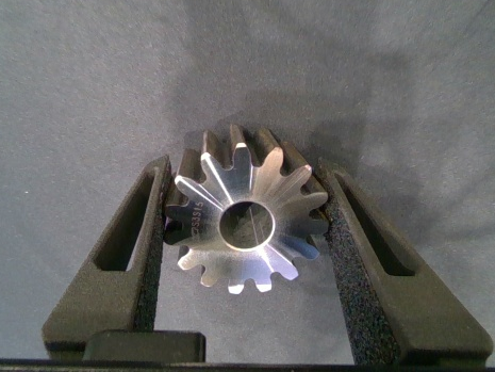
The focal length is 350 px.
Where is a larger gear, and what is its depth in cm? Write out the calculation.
Position in the image: (247, 223)
Edge pixels: (182, 164), (293, 257)
Apparent span = √((293 − 182)² + (257 − 164)²) = 145 px
Actual span ≈ 4.5 cm
Depth = focal length × actual span ÷ apparent span = 350 × 4.5 ÷ 145 = 10.9 cm
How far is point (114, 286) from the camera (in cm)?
7.2
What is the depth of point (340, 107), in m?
0.121
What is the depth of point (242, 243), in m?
0.108
